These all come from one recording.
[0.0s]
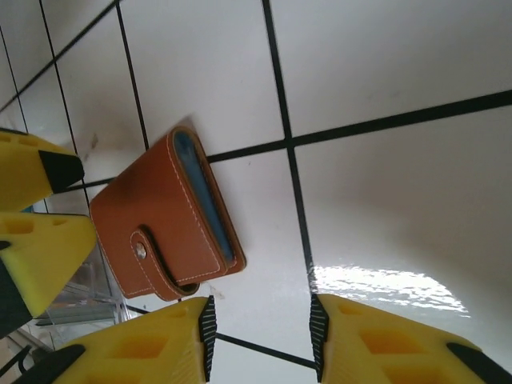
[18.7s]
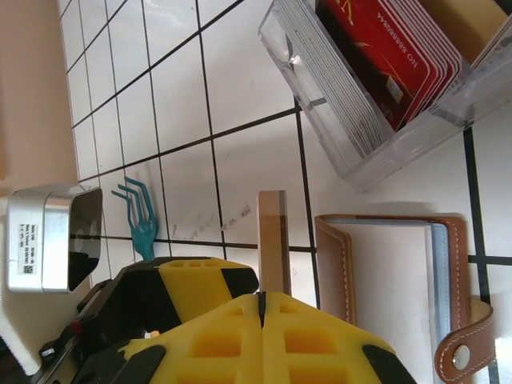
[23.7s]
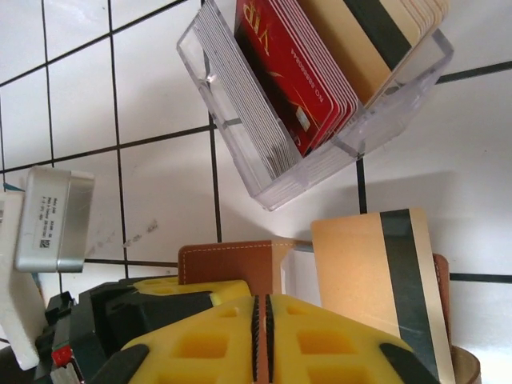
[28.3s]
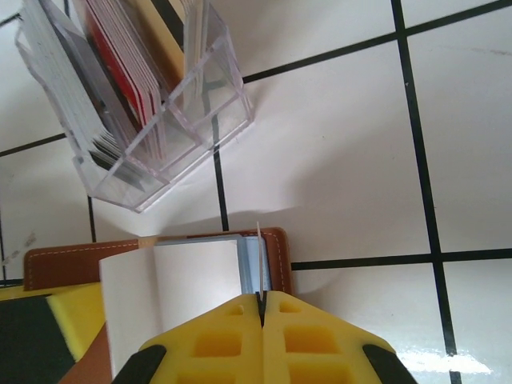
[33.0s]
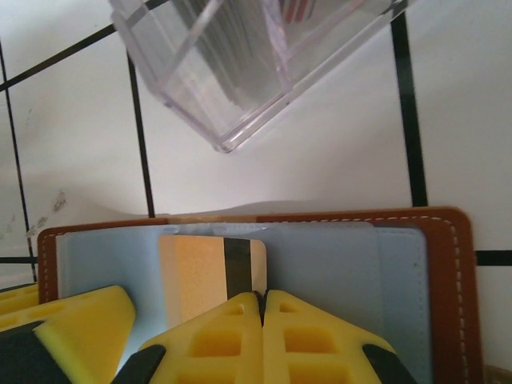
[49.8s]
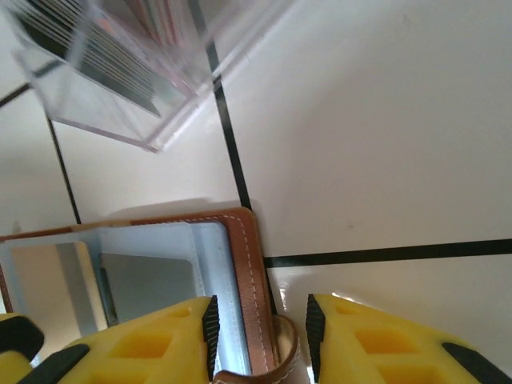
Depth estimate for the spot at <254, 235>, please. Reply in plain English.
It's about 10.9 cm away.
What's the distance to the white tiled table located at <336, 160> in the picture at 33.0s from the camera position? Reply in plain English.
Maybe 9.4 cm.
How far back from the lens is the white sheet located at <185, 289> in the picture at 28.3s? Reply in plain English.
Roughly 16.0 cm.
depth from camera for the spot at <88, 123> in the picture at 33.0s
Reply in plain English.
14.6 cm.
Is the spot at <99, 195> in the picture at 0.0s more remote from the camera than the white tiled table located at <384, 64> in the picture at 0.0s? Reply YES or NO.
YES
